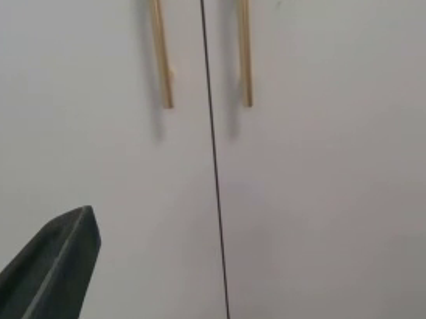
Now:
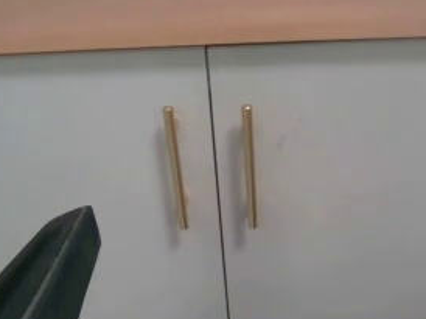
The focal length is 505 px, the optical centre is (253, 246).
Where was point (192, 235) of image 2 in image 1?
[177, 121]
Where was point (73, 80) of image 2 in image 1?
out of view
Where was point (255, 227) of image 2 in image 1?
[250, 108]
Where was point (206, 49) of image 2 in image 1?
out of view
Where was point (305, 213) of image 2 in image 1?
[307, 95]
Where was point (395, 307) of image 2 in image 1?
[409, 218]
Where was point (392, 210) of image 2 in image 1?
[407, 91]
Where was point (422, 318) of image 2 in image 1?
out of view
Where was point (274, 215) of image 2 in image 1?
[272, 97]
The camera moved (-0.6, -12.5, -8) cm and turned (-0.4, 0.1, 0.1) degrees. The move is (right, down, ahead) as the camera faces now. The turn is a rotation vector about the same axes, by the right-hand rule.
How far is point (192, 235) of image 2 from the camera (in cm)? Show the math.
In image 1: (177, 121)
Lens distortion: small
With the camera's turn undone = (177, 121) rotated by (0.4, -0.1, -0.1) degrees = (176, 117)
Parallax in y = 117 − 235 = -118 px
Pixels from centre = 117 − 246 = -129 px
Depth = (focal length × move down − pixels from centre × move ahead) ÷ parallax = (505 × (-12.5) − (-129) × (-8)) ÷ (-118) = (-6312.5 − 1032) ÷ (-118) = -7344.5 ÷ (-118) = 62.2 cm
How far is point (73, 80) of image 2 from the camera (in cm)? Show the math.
In image 1: out of view, so can't triangulate
Depth ≈ 51.3 cm
